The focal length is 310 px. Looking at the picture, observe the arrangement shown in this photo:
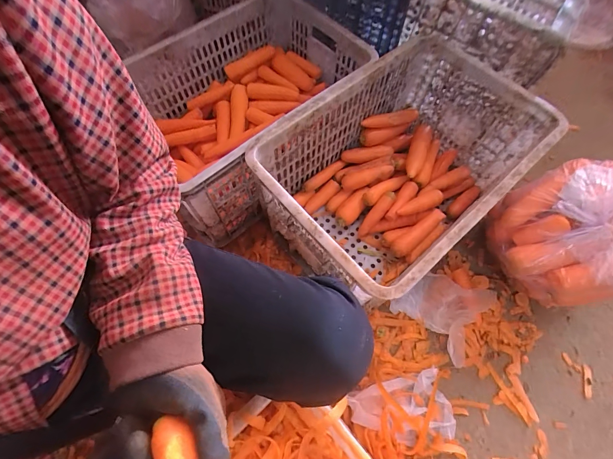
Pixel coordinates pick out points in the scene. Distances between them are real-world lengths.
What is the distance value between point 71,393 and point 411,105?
834mm

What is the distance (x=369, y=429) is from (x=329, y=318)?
409 millimetres

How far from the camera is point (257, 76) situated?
0.793 meters

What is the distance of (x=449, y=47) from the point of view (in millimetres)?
649

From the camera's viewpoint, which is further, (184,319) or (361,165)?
(361,165)

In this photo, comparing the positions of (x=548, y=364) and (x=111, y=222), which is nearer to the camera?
(x=111, y=222)

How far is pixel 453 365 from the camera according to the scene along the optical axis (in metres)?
0.646

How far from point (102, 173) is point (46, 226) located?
2.18 inches

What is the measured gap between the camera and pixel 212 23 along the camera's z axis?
698 mm

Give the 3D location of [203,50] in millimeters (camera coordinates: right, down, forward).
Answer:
(-243, -421, 725)

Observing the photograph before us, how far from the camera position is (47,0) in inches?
7.19

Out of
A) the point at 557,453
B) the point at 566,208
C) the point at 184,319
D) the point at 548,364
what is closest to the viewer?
the point at 184,319

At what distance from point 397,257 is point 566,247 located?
29.5 centimetres

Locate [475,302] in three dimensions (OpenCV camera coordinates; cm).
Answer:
(35.6, 15.4, 64.9)

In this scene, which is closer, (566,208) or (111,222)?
(111,222)

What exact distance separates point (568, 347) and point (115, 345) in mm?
841

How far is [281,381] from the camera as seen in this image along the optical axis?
282 mm

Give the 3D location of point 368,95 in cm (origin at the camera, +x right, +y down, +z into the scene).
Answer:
(13.1, -28.3, 64.9)

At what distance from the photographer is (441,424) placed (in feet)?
1.972

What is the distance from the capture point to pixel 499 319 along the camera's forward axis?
2.231ft

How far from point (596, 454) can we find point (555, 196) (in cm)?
51.1

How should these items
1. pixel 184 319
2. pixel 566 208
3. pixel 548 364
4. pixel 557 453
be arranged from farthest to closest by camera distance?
pixel 548 364 → pixel 557 453 → pixel 566 208 → pixel 184 319

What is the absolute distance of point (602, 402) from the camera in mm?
617
